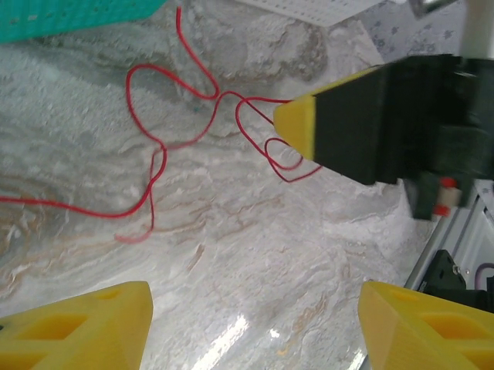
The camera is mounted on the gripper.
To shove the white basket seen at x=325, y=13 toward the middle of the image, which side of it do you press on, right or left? right
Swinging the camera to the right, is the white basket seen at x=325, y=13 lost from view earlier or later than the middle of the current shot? later
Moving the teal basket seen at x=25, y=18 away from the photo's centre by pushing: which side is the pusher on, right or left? right
